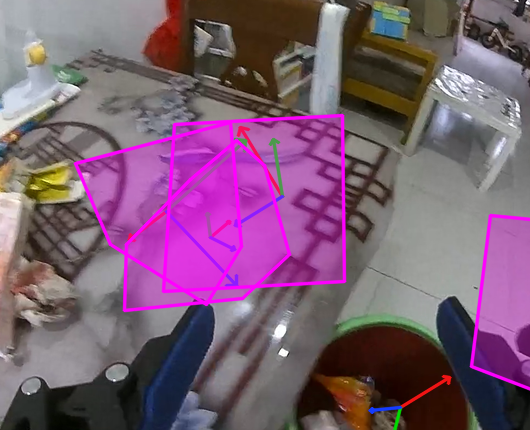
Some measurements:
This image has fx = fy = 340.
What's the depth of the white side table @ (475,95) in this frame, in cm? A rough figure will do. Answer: 151 cm
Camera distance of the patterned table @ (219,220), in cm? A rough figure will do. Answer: 40 cm
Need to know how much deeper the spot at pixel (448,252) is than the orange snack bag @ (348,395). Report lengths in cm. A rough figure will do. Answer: 89 cm
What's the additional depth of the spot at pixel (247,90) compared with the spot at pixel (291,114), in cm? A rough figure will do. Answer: 11 cm
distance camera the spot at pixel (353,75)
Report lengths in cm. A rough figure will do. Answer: 184 cm
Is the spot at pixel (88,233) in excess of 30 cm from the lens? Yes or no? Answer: Yes
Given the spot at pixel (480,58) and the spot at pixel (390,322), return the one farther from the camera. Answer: The spot at pixel (480,58)
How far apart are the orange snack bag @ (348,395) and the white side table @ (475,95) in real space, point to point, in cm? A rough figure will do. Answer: 176 cm
